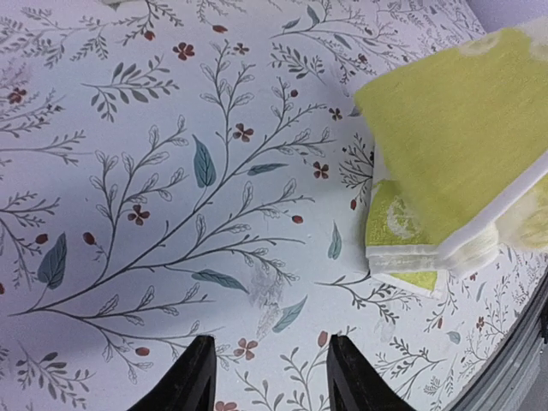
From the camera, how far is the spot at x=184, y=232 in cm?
16.6 cm

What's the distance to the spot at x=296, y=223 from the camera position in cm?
19.4 cm

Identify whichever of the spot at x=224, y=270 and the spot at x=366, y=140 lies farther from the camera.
The spot at x=366, y=140

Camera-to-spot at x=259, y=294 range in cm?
17.4 cm

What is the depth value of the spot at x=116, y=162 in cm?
15.9 cm

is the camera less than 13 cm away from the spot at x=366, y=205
No

